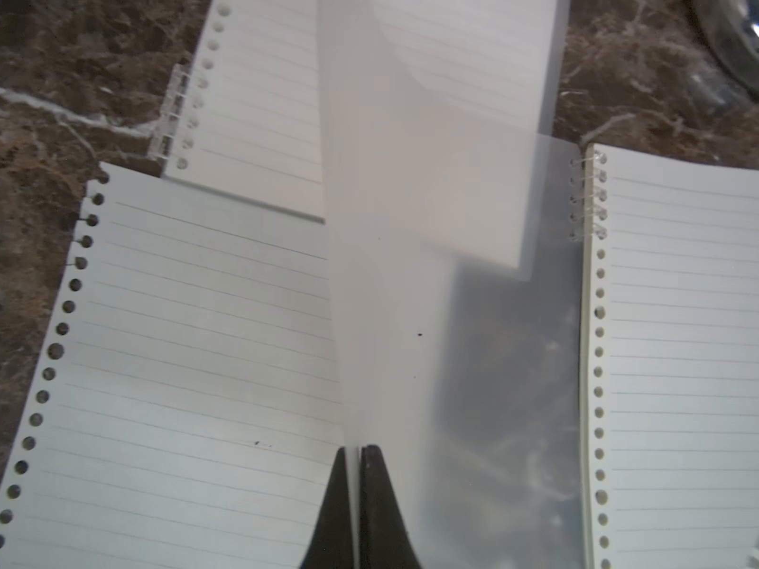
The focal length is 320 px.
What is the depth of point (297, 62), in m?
0.163
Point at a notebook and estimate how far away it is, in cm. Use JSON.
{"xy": [480, 50], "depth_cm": 17.4}
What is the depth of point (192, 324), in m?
0.148
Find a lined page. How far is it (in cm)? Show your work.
Position in the image: (183, 429)
Opposite edges: (40, 360), (337, 449)
Apparent span = √((337 - 40)² + (449 - 360)²) = 310 px
Physical span ≈ 13.7 cm
Distance from the camera = focal length × physical span / apparent span = 320 × 13.7 / 310 = 14.1 cm
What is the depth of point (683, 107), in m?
0.192
